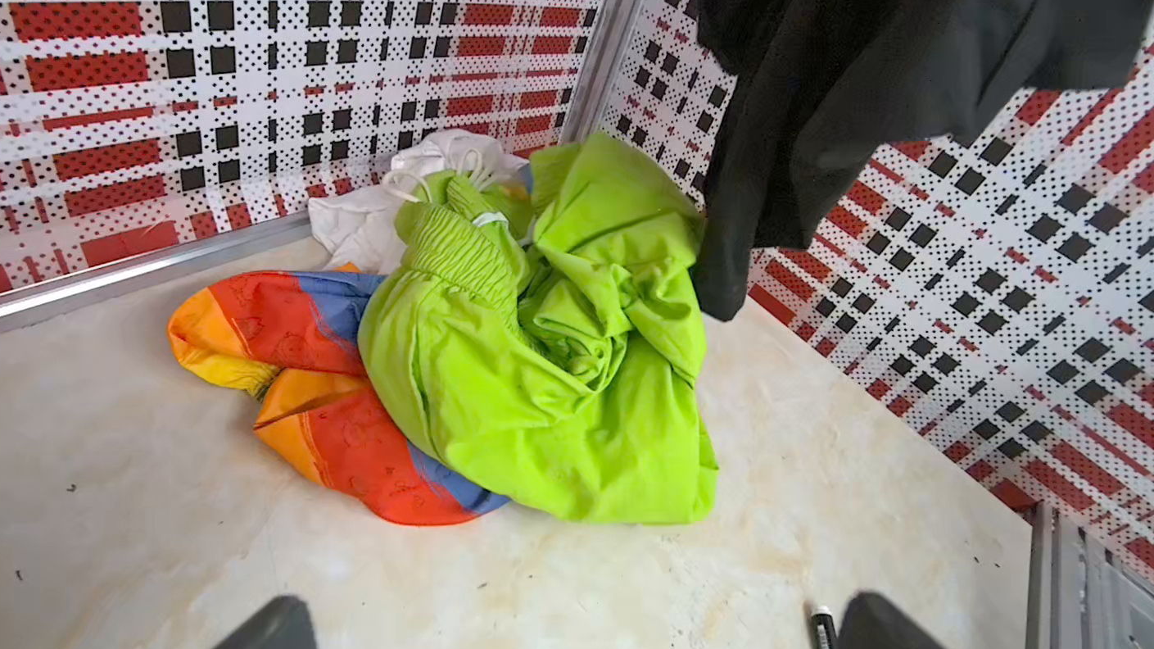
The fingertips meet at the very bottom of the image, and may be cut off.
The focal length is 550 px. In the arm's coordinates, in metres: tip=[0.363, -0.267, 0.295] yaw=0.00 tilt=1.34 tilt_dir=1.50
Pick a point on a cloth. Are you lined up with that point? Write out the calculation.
Cloth: pixel (261, 333)
Going straight down, the gripper lands: below the picture
Error right in the picture ≈ -0.153 m
Error up in the picture ≈ 0.239 m
Picture right, in the arm's axes = (cos(yaw), sin(yaw)) = (cos(0.00), sin(0.00)) = (1.000, 0.000)
Picture up, in the arm's axes = (-sin(yaw), cos(yaw)) = (0.000, 1.000)
Move = error right × picture right + error up × picture up = -0.153 × (1.000, 0.000) + 0.239 × (0.000, 1.000) = (-0.153, 0.239) m
Goal = tip + move = (0.363, -0.267) + (-0.153, 0.239) = (0.210, -0.028) m
Length of the move = √((-0.153)² + 0.239²) = 0.284 m
Lined up (within 0.02 m)? 0.284 ≥ 0.02, so no
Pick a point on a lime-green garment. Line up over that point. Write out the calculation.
Lime-green garment: pixel (534, 353)
Going straight down, the gripper lands: below the picture
Error right in the picture ≈ 0.022 m
Error up in the picture ≈ 0.206 m
Picture right, in the arm's axes = (cos(yaw), sin(yaw)) = (cos(0.00), sin(0.00)) = (1.000, 0.000)
Picture up, in the arm's axes = (-sin(yaw), cos(yaw)) = (0.000, 1.000)
Move = error right × picture right + error up × picture up = 0.022 × (1.000, 0.000) + 0.206 × (0.000, 1.000) = (0.022, 0.206) m
Goal = tip + move = (0.363, -0.267) + (0.022, 0.206) = (0.385, -0.061) m
Length of the move = √(0.022² + 0.206²) = 0.207 m
Lined up already (within 0.02 m)? 0.207 ≥ 0.02, so no
